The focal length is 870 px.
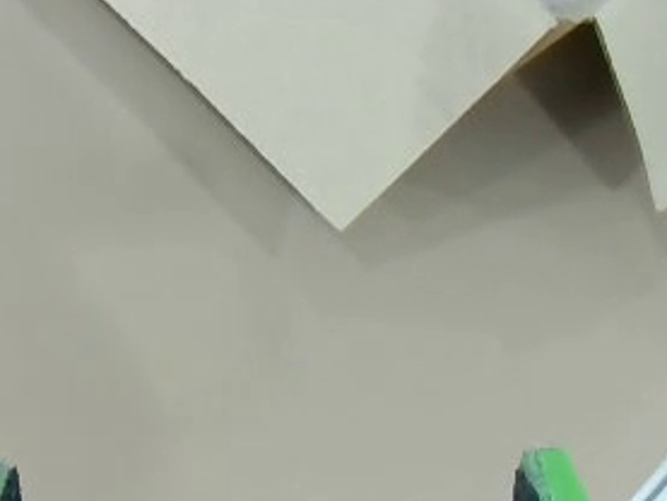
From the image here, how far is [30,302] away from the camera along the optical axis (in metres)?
0.39

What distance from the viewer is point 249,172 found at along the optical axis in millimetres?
406

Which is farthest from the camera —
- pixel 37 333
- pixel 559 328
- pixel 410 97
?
pixel 559 328

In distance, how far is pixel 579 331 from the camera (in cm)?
42.4

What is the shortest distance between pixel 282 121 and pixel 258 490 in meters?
0.17

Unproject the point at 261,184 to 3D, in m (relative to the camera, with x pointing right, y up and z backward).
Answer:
(-0.033, 0.031, -0.406)

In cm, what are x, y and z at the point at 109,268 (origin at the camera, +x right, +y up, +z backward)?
(-10.3, -0.9, -39.4)

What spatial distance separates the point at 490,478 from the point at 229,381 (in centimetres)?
13.5

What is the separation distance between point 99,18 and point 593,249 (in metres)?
0.27

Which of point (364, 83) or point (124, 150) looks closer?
point (364, 83)

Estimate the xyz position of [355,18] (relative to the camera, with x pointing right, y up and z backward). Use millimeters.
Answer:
(10, 94, -346)

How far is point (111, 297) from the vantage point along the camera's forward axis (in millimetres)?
393

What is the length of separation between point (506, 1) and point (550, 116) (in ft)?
0.38

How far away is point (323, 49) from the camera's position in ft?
1.16

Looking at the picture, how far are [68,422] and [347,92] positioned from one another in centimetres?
19.6

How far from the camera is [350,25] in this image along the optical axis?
0.35 metres

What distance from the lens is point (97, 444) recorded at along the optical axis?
0.39 meters

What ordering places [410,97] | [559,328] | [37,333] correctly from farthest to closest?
[559,328]
[37,333]
[410,97]

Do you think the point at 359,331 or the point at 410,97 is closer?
the point at 410,97

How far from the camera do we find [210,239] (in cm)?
40.1

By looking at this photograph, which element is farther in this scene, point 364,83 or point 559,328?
point 559,328

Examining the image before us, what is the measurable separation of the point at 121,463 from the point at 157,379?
0.04 m

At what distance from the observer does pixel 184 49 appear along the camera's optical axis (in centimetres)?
37.0
